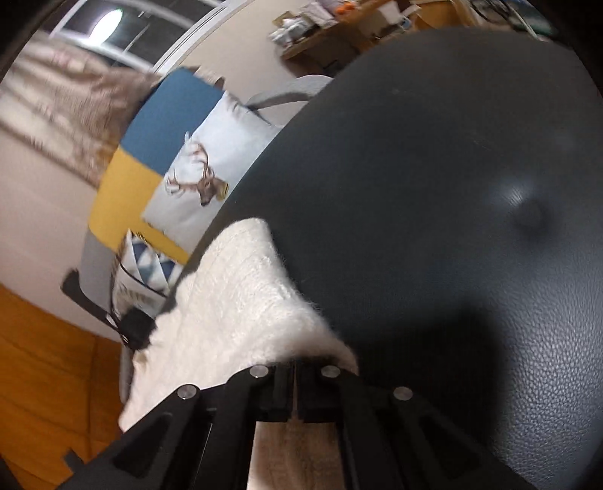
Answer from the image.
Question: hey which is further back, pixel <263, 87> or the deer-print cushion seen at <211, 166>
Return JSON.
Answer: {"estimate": "pixel <263, 87>"}

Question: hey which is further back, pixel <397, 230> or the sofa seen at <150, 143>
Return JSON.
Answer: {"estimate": "sofa seen at <150, 143>"}

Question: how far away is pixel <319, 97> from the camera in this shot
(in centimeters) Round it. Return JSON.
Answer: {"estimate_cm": 24}

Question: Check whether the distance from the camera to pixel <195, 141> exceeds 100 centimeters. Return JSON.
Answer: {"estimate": false}

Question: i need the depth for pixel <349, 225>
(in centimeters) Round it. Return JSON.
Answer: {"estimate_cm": 13}

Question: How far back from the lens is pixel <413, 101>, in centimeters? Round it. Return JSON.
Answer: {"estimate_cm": 13}

